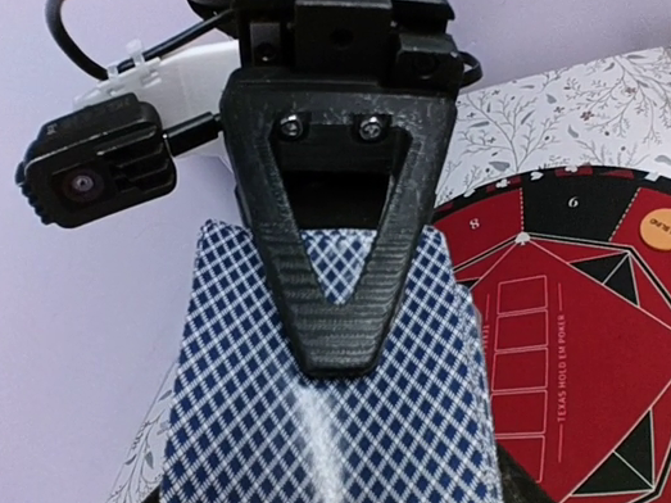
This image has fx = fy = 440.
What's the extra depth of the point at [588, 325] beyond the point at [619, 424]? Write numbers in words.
Six centimetres

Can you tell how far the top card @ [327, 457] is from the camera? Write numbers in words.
Seven centimetres

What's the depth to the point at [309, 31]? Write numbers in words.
Eleven centimetres

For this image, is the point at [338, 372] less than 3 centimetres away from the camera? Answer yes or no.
No

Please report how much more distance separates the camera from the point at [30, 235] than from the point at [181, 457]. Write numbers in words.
Thirty-nine centimetres

